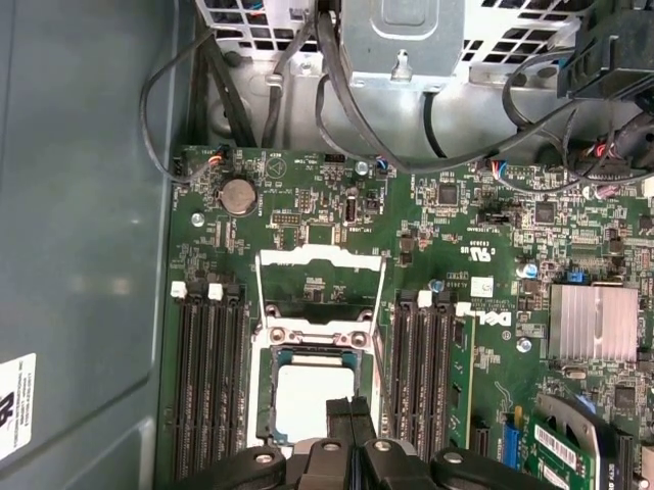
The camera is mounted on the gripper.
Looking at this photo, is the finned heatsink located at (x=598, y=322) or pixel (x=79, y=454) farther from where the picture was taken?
the finned heatsink located at (x=598, y=322)
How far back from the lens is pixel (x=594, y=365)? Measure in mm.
236 millimetres
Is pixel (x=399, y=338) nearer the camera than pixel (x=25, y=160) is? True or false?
false
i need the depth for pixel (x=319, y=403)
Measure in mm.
226 millimetres
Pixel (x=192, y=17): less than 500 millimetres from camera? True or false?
true
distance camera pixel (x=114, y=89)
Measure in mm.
175 millimetres
